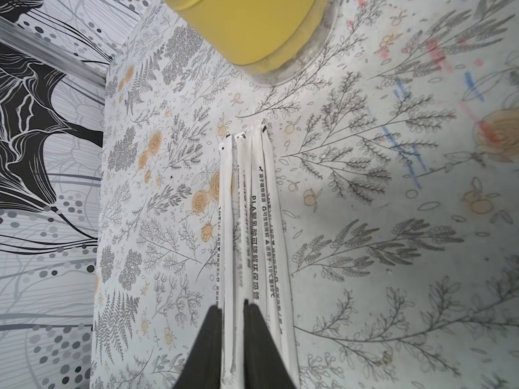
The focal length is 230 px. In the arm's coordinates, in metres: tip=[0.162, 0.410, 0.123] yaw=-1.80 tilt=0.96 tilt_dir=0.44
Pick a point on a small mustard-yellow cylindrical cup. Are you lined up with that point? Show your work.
Small mustard-yellow cylindrical cup: at (259, 24)
Spot straight below the gripper: (327, 286)
Offset right in the picture ≈ -0.009 m
Offset up in the picture ≈ 0.178 m
Picture right, in the arm's axes = (cos(yaw), sin(yaw)) = (cos(-1.80), sin(-1.80)) = (-0.227, -0.974)
Picture up, in the arm's axes = (-sin(yaw), cos(yaw)) = (0.974, -0.227)
Move = offset right × picture right + offset up × picture up = -0.009 × (-0.227, -0.974) + 0.178 × (0.974, -0.227) = (0.175, -0.032) m
Target = tip + move = (0.162, 0.410) + (0.175, -0.032) = (0.337, 0.378) m
Distance to move = √(0.175² + (-0.032)²) = 0.178 m
Lined up (within 0.02 m)? 0.178 ≥ 0.02, so no
